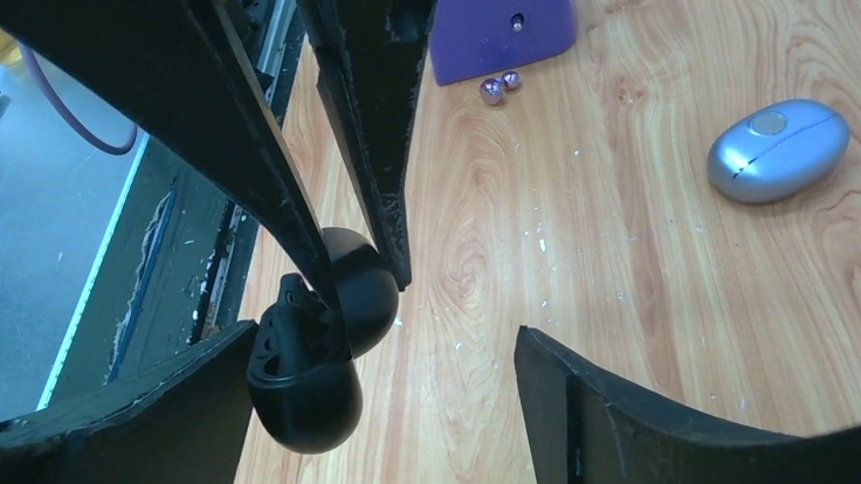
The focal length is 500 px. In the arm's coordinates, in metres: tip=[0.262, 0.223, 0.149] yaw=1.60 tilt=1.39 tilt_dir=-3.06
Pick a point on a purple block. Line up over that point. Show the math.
Purple block: at (479, 47)
Going straight down, the gripper lands at: (386, 338)
Error right in the image ≈ 0.027 m
Error up in the image ≈ 0.264 m
Image right, in the arm's axes = (cos(yaw), sin(yaw)) = (cos(1.60), sin(1.60)) = (-0.029, 1.000)
Image up, in the arm's axes = (-sin(yaw), cos(yaw)) = (-1.000, -0.029)
Move = error right · image right + error up · image up = 0.027 · (-0.029, 1.000) + 0.264 · (-1.000, -0.029) = (-0.265, 0.019) m
Goal = tip + move = (0.262, 0.223) + (-0.265, 0.019) = (-0.003, 0.242) m
Distance to move = √((-0.265)² + 0.019²) = 0.266 m
Lined up before moving (within 0.02 m)? 0.266 ≥ 0.02, so no
